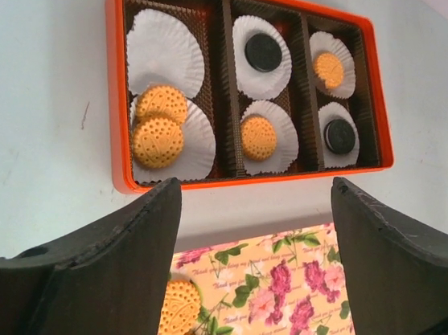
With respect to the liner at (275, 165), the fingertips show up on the left side of the frame.
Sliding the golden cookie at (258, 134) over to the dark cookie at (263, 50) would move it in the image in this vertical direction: up.
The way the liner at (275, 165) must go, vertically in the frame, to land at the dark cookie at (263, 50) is up.
